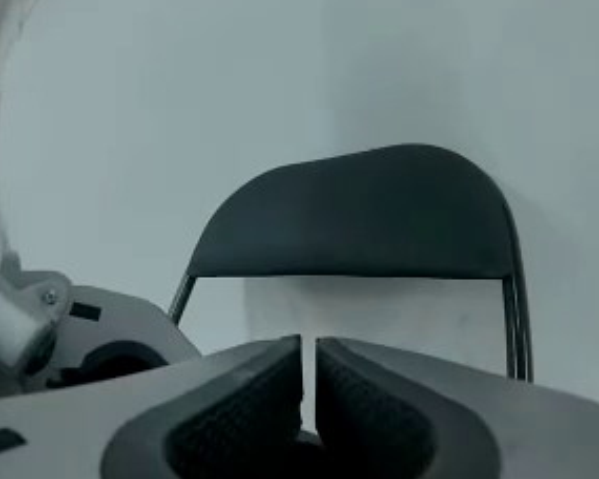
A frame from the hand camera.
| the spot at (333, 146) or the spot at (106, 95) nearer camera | The spot at (333, 146). |
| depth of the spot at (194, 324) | 74.4 cm. |
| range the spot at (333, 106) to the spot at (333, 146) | 6.6 cm. |
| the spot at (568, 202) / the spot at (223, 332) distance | 67.9 cm. |
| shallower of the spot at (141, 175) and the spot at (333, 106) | The spot at (333, 106). |
